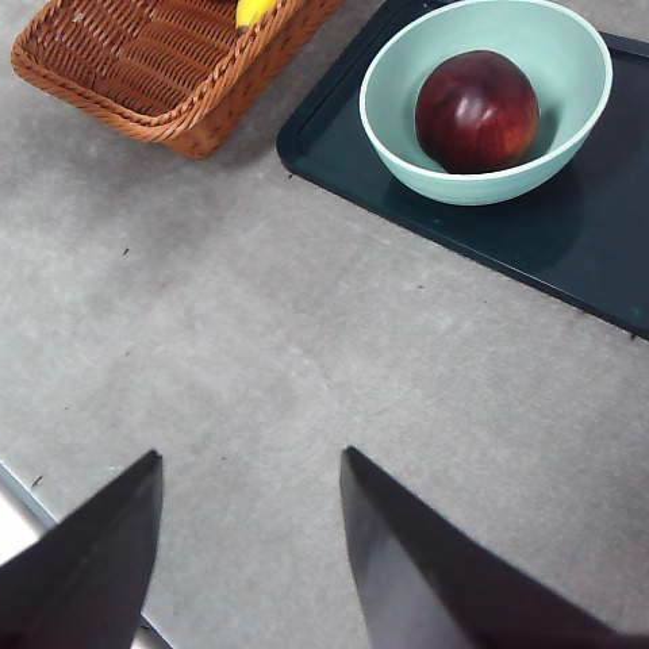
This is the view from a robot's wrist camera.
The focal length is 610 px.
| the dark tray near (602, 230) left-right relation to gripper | Right |
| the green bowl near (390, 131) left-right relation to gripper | Right |
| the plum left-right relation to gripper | Right |
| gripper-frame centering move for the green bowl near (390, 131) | 3.1 in right, 1.9 in up |
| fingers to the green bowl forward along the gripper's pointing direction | 10.2 in |
